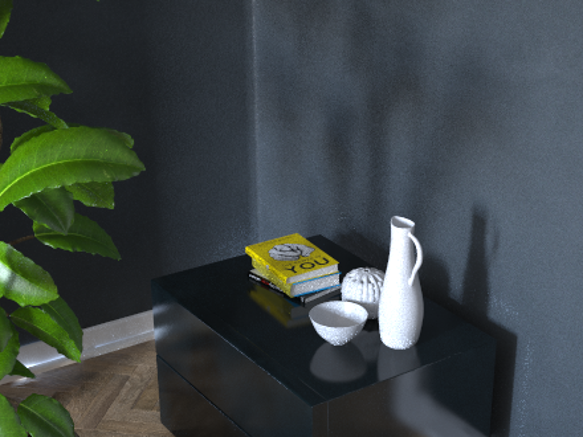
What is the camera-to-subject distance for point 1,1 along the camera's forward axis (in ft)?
7.04

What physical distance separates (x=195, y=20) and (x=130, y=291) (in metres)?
0.72

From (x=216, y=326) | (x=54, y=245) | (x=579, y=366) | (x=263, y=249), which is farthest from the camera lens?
(x=263, y=249)

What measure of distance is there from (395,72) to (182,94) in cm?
66

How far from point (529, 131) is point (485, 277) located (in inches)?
14.4

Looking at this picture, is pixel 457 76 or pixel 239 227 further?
pixel 239 227

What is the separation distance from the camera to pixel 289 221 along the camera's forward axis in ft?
10.3

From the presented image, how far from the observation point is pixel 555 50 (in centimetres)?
217

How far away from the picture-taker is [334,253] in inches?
109

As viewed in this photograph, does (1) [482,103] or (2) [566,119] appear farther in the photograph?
(1) [482,103]

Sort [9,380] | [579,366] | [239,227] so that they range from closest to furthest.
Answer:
1. [579,366]
2. [9,380]
3. [239,227]

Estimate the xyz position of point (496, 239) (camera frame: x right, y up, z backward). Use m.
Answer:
(0.43, -0.04, -2.43)

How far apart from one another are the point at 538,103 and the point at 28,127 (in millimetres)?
1242

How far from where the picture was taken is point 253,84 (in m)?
3.14

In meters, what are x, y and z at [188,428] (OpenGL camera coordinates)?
(-0.23, -0.48, -2.67)

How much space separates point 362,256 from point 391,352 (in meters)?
0.58

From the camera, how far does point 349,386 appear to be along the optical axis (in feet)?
7.29

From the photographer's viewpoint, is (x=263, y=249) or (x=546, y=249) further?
(x=263, y=249)

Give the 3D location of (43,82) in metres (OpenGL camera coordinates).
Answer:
(-0.37, 0.20, -1.81)

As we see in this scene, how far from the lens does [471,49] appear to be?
2.37 metres

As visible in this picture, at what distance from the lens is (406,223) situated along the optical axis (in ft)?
7.53

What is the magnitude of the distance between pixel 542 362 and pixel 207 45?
1.21 metres

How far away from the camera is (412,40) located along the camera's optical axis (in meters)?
2.53
